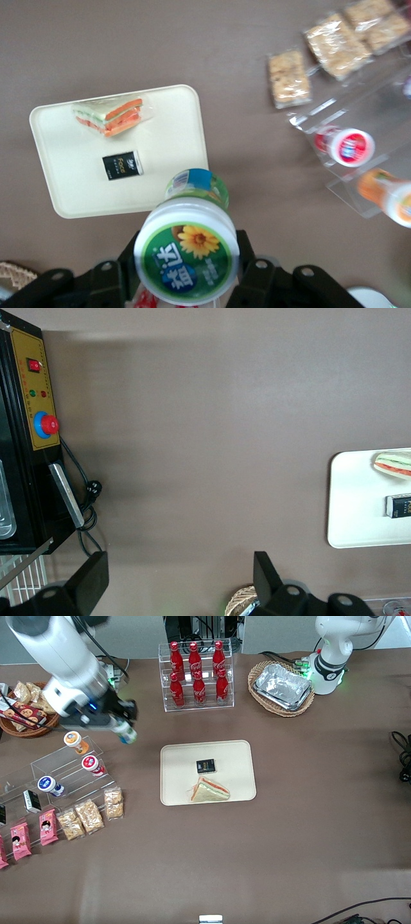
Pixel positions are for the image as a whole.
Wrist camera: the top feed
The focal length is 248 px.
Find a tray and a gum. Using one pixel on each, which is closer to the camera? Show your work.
Tray: pixel (180, 148), depth ≈ 54.1 cm
Gum: pixel (187, 253), depth ≈ 12.2 cm
Depths: 12.2 < 54.1
Closer to the camera: gum
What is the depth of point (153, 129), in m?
0.537
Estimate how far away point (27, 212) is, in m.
0.603
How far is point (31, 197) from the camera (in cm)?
59.3
